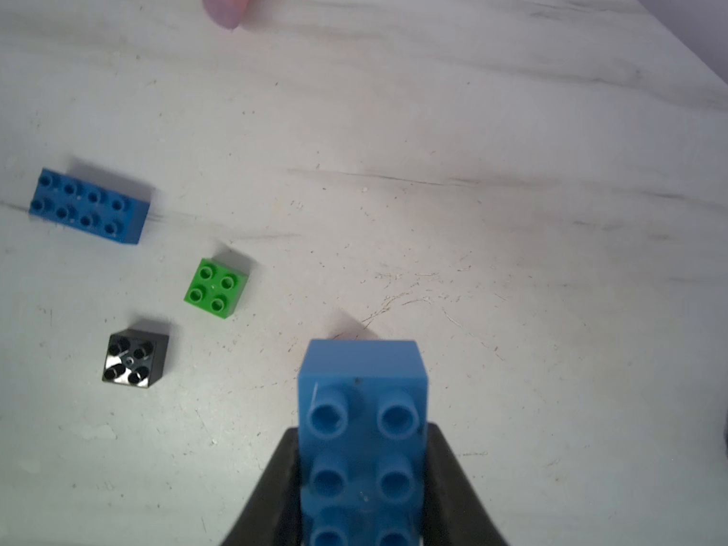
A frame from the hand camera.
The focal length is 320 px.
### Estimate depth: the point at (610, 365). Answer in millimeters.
That's 300 millimeters.

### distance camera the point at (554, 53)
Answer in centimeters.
The depth is 28.3 centimeters.

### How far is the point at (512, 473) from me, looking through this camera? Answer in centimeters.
Somewhere near 29.0 centimeters.

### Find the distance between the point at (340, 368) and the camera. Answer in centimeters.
Depth: 7.9 centimeters.

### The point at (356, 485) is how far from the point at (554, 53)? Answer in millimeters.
~351 millimeters

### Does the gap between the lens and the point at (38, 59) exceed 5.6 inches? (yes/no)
yes

